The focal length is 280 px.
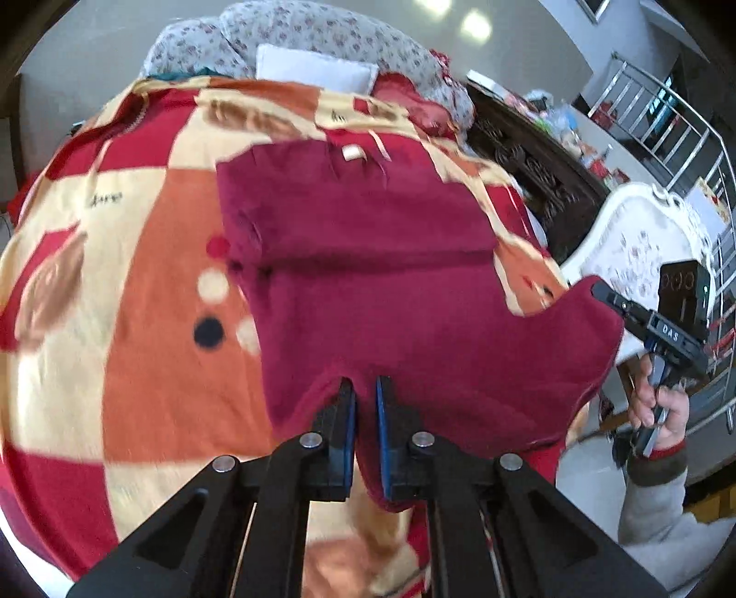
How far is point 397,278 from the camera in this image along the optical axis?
32.4 cm

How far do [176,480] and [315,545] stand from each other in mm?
112

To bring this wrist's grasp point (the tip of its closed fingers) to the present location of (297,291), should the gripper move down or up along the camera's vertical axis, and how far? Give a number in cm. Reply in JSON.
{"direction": "up", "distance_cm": 5.2}

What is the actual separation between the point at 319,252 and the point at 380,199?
0.135 m

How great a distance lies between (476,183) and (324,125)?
1.383 feet

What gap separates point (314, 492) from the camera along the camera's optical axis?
65mm

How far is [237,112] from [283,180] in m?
0.208

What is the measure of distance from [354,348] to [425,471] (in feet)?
0.614

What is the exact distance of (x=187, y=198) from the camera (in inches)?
10.29

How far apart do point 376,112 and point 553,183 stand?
2.802ft

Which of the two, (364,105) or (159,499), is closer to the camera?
(159,499)

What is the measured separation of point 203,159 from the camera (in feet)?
0.918

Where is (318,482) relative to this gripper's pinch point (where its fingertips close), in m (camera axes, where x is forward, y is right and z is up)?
(-0.066, -0.013, -0.011)

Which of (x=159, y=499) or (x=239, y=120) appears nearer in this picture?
(x=159, y=499)

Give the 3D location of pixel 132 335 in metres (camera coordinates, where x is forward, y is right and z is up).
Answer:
(0.174, -0.193, -0.022)

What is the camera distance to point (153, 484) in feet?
0.417

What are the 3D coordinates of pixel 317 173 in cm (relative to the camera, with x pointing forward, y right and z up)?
(33.8, -6.4, 17.9)

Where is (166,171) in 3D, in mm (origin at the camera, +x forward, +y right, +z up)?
(256, -249, 172)

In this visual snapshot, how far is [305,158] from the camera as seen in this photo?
1.094ft

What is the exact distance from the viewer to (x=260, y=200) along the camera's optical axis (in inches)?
10.82

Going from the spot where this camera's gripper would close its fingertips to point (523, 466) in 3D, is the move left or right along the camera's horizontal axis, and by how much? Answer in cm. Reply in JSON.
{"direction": "right", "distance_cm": 4.4}

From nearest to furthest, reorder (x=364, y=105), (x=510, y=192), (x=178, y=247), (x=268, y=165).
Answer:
1. (x=178, y=247)
2. (x=268, y=165)
3. (x=364, y=105)
4. (x=510, y=192)

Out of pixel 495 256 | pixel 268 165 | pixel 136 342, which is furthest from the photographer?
pixel 495 256

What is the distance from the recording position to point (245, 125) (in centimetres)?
35.0

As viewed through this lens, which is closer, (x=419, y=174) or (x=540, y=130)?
(x=419, y=174)

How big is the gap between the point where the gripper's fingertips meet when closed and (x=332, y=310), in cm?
14.5

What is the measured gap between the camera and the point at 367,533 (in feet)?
0.563
